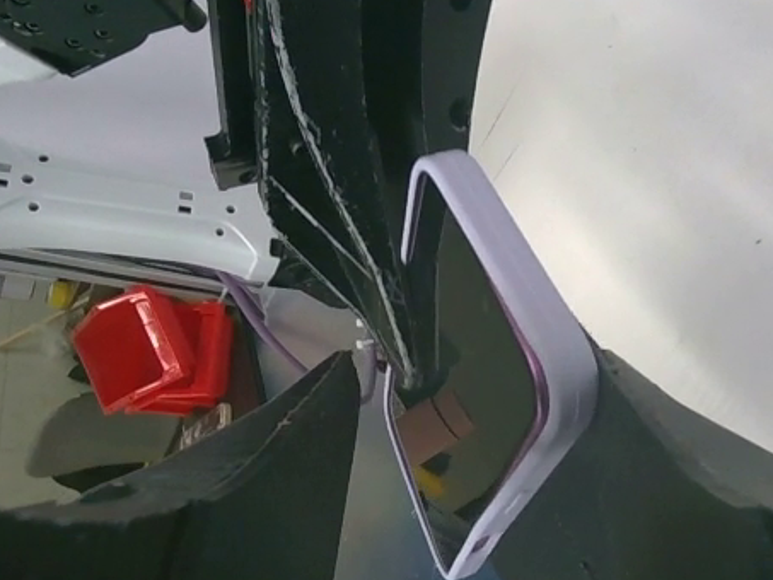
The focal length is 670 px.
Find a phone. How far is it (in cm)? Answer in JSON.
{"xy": [512, 403], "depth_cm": 14.7}
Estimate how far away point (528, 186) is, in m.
0.513
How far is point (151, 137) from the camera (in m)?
0.727
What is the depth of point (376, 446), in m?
0.598
